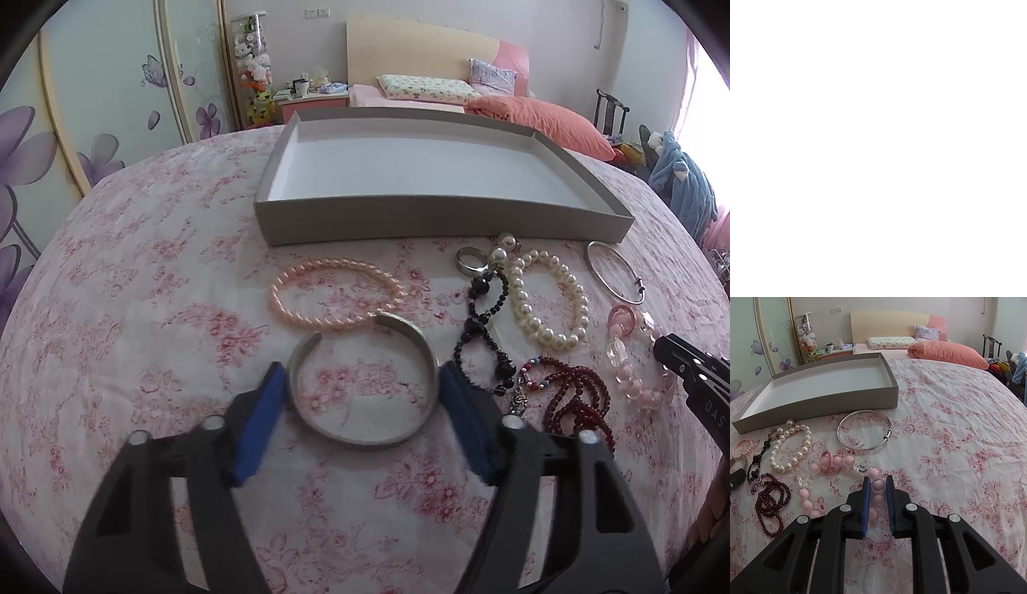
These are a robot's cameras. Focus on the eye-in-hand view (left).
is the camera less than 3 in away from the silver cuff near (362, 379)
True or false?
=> False
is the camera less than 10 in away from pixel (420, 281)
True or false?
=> True
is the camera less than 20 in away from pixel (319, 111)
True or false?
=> True
